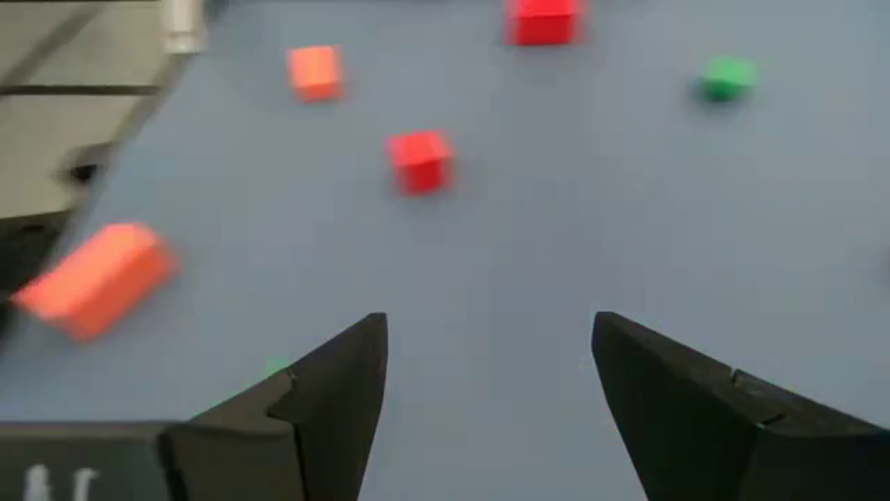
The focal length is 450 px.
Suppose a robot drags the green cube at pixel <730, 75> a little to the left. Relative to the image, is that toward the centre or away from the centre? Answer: toward the centre
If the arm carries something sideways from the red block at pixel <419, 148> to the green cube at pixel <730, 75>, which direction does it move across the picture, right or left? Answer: right
